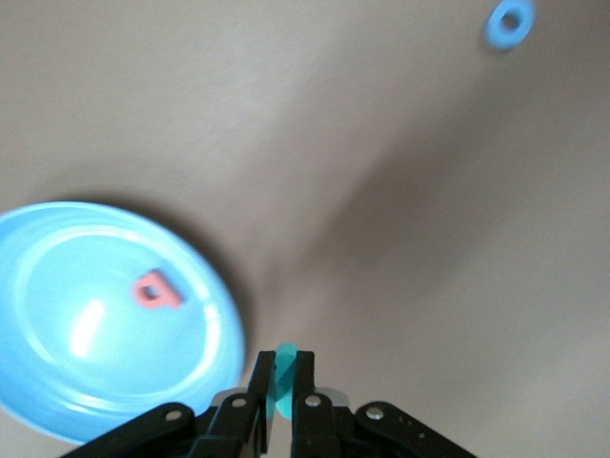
I want the one farther from the camera, point x=285, y=176 or point x=488, y=395. Reply in plain English.
=> Checking point x=285, y=176 against point x=488, y=395, the farther from the camera turns out to be point x=488, y=395.
I want the one farther from the camera, point x=209, y=156 or point x=499, y=396. Reply in plain English.
=> Checking point x=209, y=156 against point x=499, y=396, the farther from the camera turns out to be point x=499, y=396.
Work out how far point x=156, y=290 is from the camera's viewpoint. No need to be exact. Reply in plain English.
=> The camera depth at point x=156, y=290 is 25 centimetres.
In this picture, how far from the camera is point x=166, y=318? No need to be exact. Reply in plain English.
=> Relative to the camera, point x=166, y=318 sits at a depth of 27 centimetres.
